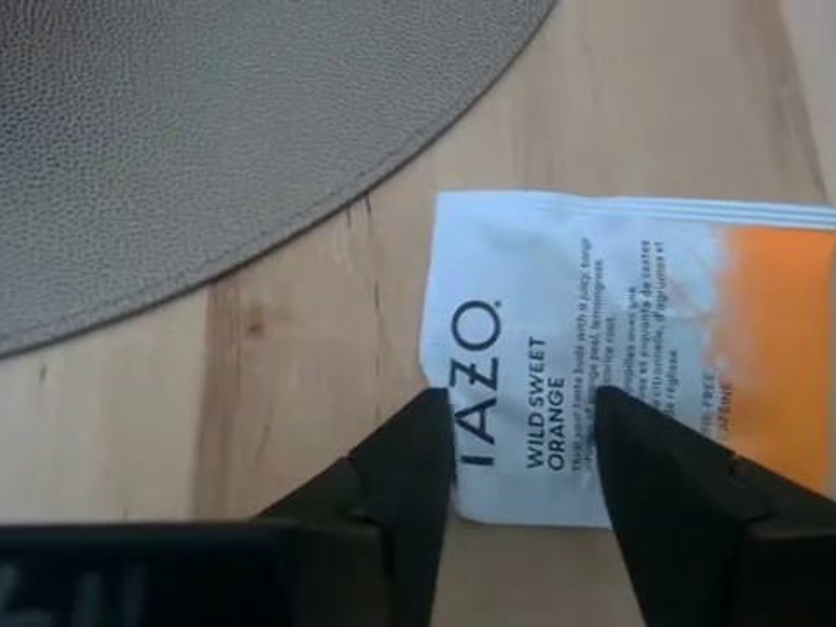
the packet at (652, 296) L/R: Right
